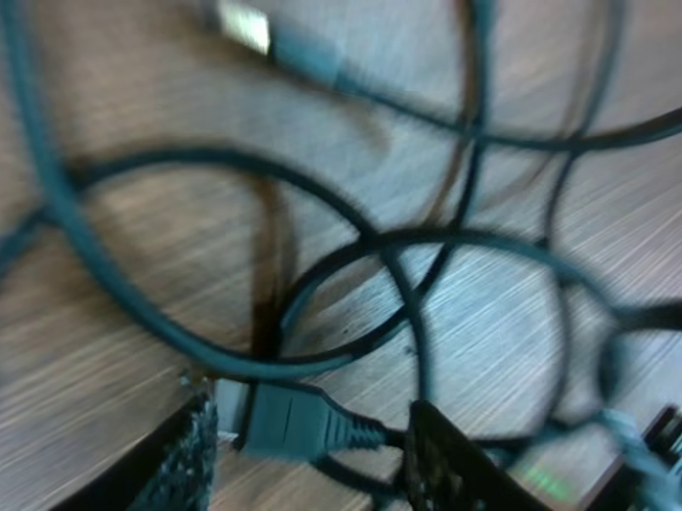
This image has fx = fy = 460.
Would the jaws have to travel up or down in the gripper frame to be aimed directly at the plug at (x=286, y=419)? down
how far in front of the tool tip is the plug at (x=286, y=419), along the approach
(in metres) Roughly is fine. 0.03
